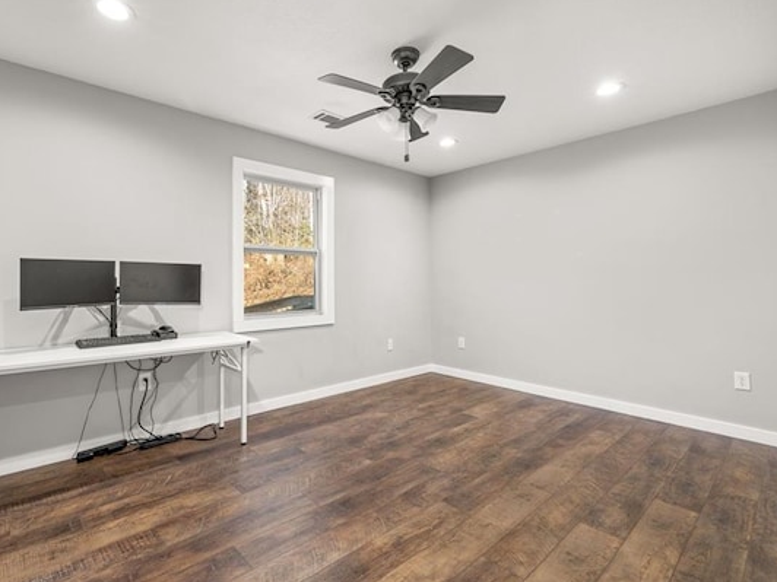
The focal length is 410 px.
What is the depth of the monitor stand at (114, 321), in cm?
276.6
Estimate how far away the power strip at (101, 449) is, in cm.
278.9
